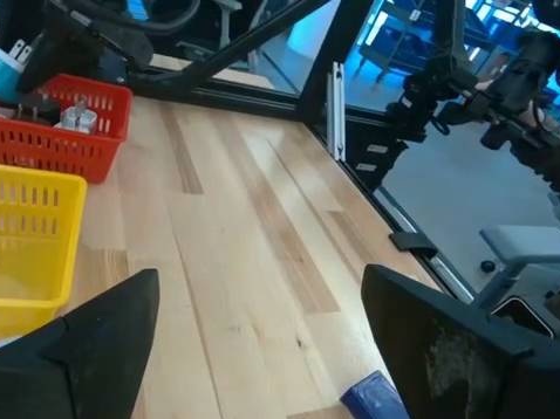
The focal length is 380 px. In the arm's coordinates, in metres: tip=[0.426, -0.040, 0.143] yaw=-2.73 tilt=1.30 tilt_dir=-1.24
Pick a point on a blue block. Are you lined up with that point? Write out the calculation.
Blue block: pixel (370, 399)
Going straight down, the gripper lands: below the picture
Offset right in the picture ≈ 0.126 m
Offset up in the picture ≈ 0.053 m
Picture right, in the arm's axes = (cos(yaw), sin(yaw)) = (cos(-2.73), sin(-2.73)) = (-0.916, -0.400)
Picture up, in the arm's axes = (-sin(yaw), cos(yaw)) = (0.400, -0.916)
Move = offset right × picture right + offset up × picture up = 0.126 × (-0.916, -0.400) + 0.053 × (0.400, -0.916) = (-0.094, -0.099) m
Goal = tip + move = (0.426, -0.040) + (-0.094, -0.099) = (0.332, -0.139) m
Length of the move = √((-0.094)² + (-0.099)²) = 0.137 m
Lined up (within 0.02 m)? 0.137 ≥ 0.02, so no
